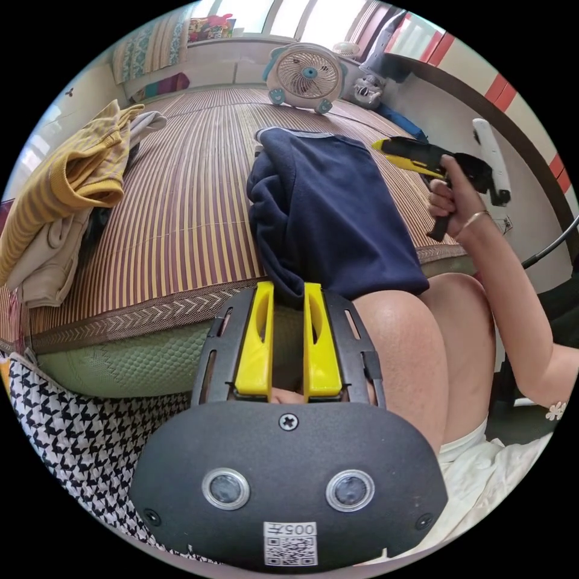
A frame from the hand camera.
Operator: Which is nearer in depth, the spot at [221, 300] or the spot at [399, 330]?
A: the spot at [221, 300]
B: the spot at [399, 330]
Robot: B: the spot at [399, 330]
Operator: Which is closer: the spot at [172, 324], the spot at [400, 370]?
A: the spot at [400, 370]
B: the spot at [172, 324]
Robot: A: the spot at [400, 370]
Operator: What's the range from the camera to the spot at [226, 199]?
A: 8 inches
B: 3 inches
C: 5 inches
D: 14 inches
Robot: A: 8 inches
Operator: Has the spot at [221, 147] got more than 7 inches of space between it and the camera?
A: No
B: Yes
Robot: B: Yes
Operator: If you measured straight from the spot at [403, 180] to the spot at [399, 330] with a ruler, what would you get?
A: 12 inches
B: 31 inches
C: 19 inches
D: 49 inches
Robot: C: 19 inches
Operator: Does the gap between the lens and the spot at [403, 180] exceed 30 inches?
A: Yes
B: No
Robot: B: No
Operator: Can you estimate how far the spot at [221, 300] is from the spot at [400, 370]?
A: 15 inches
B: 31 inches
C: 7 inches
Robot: C: 7 inches
